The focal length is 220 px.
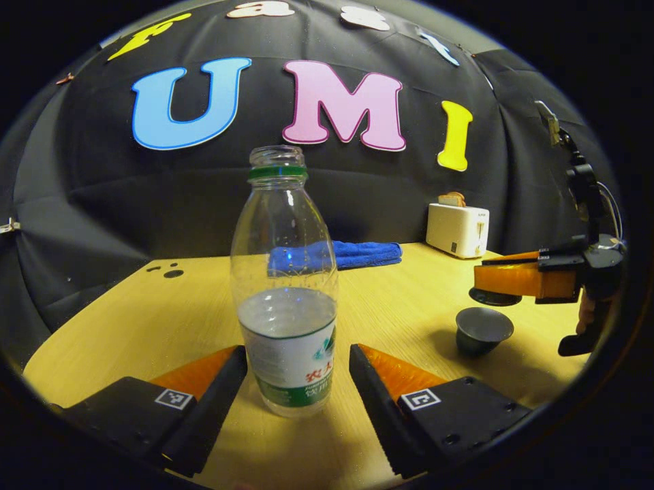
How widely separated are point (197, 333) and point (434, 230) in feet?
2.333

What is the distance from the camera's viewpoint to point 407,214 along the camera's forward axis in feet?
2.137

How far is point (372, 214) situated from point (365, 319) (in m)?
0.391

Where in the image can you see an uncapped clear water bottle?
(286, 299)

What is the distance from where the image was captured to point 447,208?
59.4 cm

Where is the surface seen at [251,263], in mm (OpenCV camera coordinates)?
(-35, 9, 95)

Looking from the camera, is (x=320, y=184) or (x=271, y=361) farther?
(x=320, y=184)

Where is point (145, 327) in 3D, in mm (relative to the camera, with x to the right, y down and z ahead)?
(-262, 140, 216)

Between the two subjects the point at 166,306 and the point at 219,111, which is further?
the point at 219,111

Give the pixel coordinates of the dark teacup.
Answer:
[484,331]

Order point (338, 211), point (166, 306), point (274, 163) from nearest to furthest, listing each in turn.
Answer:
point (274, 163), point (166, 306), point (338, 211)

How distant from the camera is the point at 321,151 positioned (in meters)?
0.487

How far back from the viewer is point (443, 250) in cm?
62.5

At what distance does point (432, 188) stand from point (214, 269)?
702 mm

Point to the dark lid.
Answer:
(491, 297)

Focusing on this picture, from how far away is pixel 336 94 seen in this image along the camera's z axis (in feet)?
1.418

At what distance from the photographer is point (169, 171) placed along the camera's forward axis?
15.06 inches

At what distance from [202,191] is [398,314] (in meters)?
0.494

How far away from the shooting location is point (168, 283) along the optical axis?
0.360 meters

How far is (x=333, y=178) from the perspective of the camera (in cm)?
52.8
